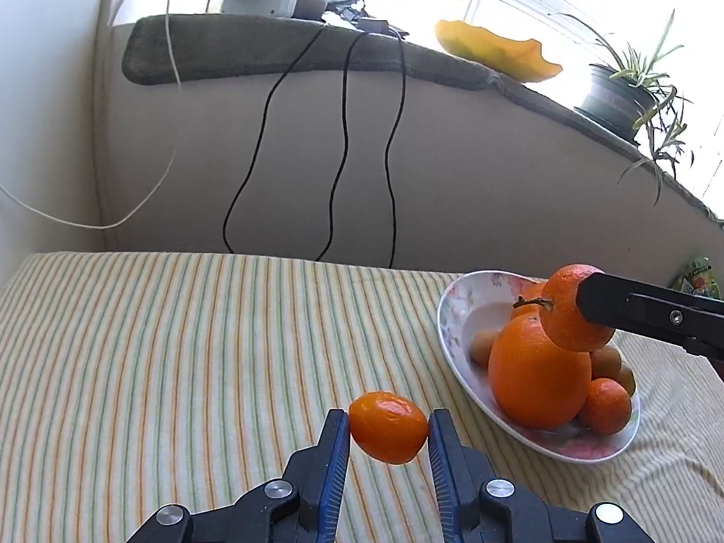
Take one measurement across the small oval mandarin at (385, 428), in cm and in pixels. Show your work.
Real size ~ 2.4 cm
Edge pixels: (375, 459), (397, 394)
Size in pixels = sqrt((397 - 375)**2 + (459 - 394)**2) = 69 px
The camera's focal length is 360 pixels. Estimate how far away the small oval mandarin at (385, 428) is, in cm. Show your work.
Distance = focal length * real size / size in pixels = 360 * 2.4 / 69 = 12.5 cm
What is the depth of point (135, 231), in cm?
36.9
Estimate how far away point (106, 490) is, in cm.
12.2
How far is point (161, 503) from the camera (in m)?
0.130
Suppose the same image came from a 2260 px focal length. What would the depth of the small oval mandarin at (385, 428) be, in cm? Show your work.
Distance = focal length * real size / size in pixels = 2260 * 2.4 / 69 = 78.6 cm
